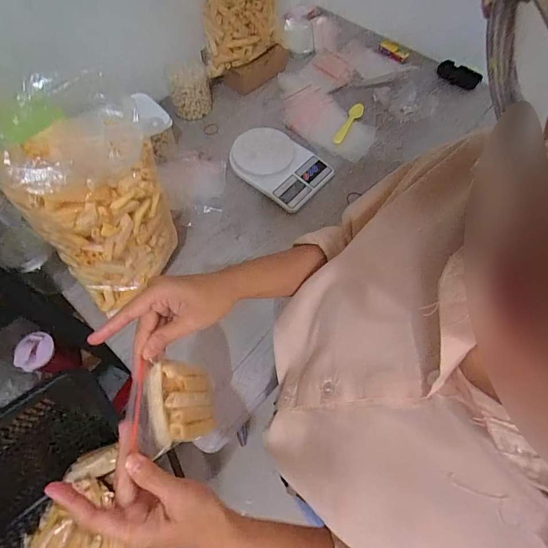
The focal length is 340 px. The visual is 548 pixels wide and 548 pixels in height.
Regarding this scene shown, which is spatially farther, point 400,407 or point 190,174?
point 190,174

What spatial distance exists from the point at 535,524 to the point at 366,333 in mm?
139

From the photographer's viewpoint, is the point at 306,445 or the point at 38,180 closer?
the point at 306,445

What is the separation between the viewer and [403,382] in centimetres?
23.2

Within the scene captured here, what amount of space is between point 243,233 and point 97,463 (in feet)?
1.808

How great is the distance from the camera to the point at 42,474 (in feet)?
2.573

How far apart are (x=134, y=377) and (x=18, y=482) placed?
74.3 cm

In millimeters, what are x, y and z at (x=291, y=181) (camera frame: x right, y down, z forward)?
(37, -196, 724)

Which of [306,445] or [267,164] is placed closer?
[306,445]

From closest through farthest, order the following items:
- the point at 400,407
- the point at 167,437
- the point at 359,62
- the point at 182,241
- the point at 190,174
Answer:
the point at 400,407
the point at 167,437
the point at 182,241
the point at 190,174
the point at 359,62

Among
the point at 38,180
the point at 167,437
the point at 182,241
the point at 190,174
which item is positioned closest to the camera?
the point at 167,437

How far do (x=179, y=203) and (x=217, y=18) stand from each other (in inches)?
16.35

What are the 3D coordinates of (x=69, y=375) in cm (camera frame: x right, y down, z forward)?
(-46.5, 23.1, 77.8)

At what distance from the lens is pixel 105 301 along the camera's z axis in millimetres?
568

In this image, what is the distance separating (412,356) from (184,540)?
8.74 inches

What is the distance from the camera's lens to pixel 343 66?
89.7 cm

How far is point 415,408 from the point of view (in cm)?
22.6

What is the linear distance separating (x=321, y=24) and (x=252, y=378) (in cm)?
99.6

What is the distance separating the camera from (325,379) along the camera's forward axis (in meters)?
0.293

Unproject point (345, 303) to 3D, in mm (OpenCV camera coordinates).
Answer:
(62, 26, 296)

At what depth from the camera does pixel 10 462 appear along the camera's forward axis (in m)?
0.759

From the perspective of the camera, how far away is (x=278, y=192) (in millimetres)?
716

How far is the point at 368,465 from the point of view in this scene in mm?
247
